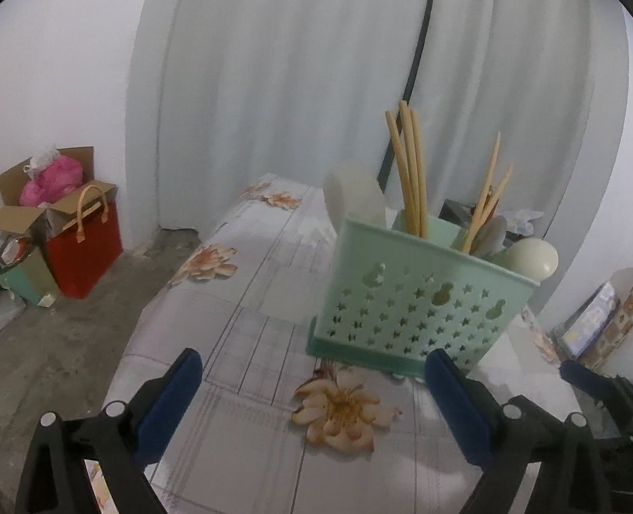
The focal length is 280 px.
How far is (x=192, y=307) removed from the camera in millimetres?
277

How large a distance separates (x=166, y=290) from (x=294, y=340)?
0.168 metres

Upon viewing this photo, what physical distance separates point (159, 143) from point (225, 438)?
1181mm

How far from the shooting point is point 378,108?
897mm

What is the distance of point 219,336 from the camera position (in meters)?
0.256

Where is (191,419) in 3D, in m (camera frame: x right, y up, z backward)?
(-0.099, -0.127, -0.175)

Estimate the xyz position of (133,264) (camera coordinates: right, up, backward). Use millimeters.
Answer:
(-750, -17, -954)

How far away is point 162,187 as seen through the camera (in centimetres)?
108.0

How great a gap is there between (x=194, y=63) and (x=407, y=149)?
1.046 meters

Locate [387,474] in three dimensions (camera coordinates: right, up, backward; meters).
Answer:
(0.060, -0.178, -0.171)

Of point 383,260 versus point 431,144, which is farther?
point 431,144

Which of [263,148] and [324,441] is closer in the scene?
[324,441]

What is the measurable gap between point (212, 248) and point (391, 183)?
0.833 meters

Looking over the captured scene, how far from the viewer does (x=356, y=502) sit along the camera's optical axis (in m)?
0.147

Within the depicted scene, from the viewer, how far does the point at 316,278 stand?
1.233 feet

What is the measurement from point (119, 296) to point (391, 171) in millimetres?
1115

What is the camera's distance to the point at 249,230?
44.7 cm

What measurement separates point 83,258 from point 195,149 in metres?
0.609

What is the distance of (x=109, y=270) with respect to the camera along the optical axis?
885 millimetres

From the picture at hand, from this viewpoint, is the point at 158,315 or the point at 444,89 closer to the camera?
the point at 158,315

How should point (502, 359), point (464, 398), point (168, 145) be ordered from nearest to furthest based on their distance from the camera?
1. point (464, 398)
2. point (502, 359)
3. point (168, 145)

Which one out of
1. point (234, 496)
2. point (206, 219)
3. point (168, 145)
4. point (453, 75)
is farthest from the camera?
point (206, 219)

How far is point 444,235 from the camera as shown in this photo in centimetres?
27.1
